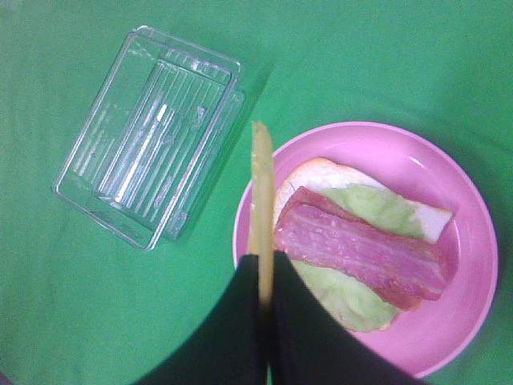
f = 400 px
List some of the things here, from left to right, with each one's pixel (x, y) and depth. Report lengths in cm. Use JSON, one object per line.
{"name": "clear plastic container", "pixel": [149, 143], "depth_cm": 43.4}
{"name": "bacon slice", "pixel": [310, 228], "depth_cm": 33.7}
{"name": "bread slice", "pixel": [315, 174], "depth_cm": 35.3}
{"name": "green lettuce leaf", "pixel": [353, 303], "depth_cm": 32.1}
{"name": "pink bowl", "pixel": [420, 342], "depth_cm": 31.4}

